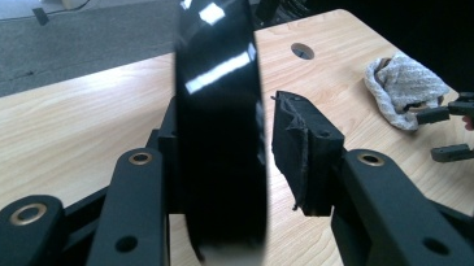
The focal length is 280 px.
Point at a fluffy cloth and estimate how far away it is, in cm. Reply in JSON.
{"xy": [407, 87], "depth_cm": 46.6}
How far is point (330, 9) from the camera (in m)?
1.459
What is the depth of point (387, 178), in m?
0.065
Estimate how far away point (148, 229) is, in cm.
5.1
